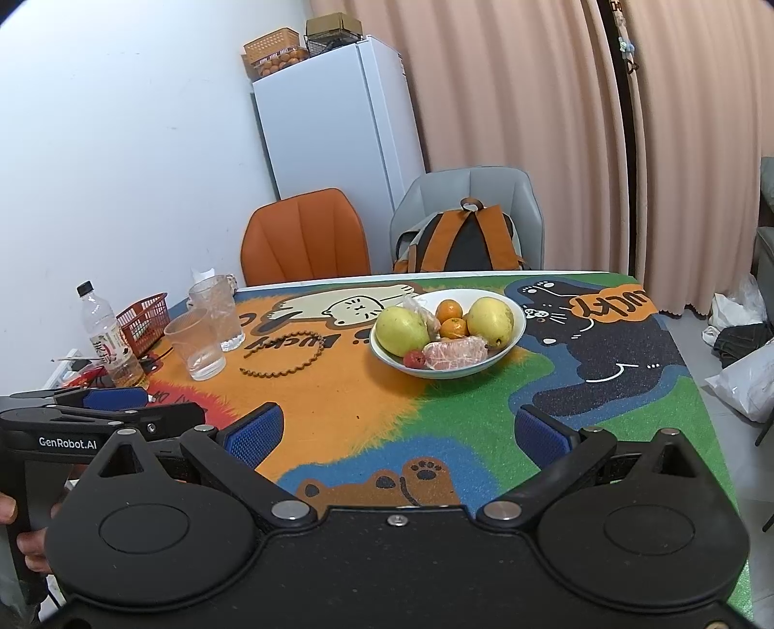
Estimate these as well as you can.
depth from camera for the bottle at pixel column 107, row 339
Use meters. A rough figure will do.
~0.47 meters.

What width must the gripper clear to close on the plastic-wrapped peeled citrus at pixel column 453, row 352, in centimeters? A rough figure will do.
~4 centimeters.

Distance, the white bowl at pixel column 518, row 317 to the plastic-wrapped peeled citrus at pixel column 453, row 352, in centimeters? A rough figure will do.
~10 centimeters.

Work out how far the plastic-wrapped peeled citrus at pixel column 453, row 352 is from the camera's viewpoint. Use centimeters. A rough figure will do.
~43 centimeters.

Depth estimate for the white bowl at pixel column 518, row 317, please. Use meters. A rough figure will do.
~0.45 meters.

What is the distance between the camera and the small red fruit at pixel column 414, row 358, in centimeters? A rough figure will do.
~43 centimeters.

